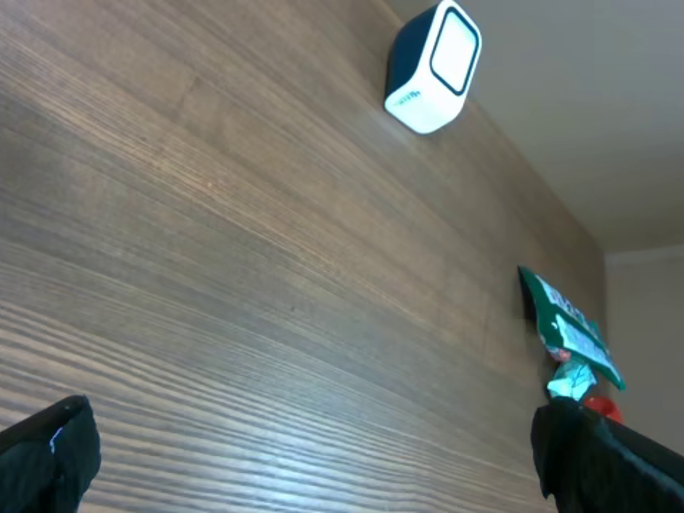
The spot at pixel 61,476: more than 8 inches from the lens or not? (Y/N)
N
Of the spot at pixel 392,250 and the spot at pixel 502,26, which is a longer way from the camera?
spot at pixel 502,26
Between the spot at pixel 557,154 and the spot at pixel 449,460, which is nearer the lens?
spot at pixel 449,460
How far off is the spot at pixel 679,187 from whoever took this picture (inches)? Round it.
32
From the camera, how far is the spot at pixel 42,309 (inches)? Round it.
11
